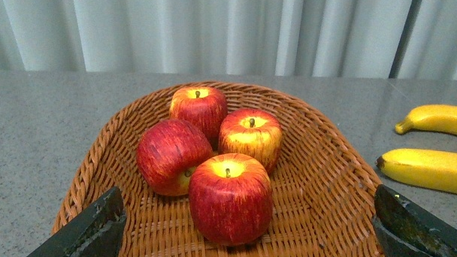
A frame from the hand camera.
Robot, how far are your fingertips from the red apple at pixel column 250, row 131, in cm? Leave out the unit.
18.7
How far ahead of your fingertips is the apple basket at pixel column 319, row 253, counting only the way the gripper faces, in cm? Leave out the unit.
8.0
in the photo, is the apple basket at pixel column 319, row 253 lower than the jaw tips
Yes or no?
Yes
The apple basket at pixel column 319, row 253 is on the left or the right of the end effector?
right
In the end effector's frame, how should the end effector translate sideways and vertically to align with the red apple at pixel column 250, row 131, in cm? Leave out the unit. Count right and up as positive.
(2.4, -7.8)
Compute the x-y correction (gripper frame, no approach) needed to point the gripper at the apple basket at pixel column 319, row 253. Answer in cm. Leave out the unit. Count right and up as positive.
(7.4, -14.0)
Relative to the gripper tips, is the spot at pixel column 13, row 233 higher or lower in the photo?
Lower
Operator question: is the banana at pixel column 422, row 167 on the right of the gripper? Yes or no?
Yes
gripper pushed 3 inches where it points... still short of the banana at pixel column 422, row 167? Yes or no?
Yes
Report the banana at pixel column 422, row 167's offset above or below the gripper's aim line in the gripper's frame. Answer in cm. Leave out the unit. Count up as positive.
-12.9
